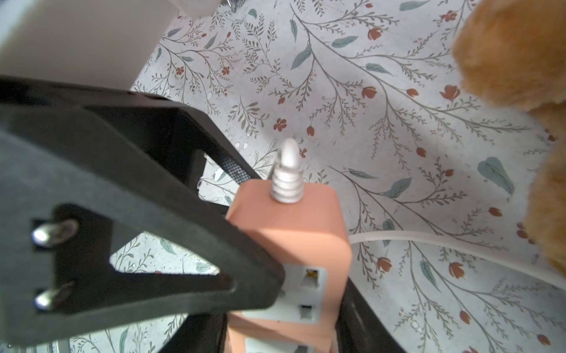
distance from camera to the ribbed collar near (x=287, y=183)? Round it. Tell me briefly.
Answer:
Relative to the camera, the ribbed collar near (x=287, y=183) sits at a depth of 0.07 m.
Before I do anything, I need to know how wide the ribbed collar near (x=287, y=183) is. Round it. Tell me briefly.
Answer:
Measured across, the ribbed collar near (x=287, y=183) comes to 0.01 m.
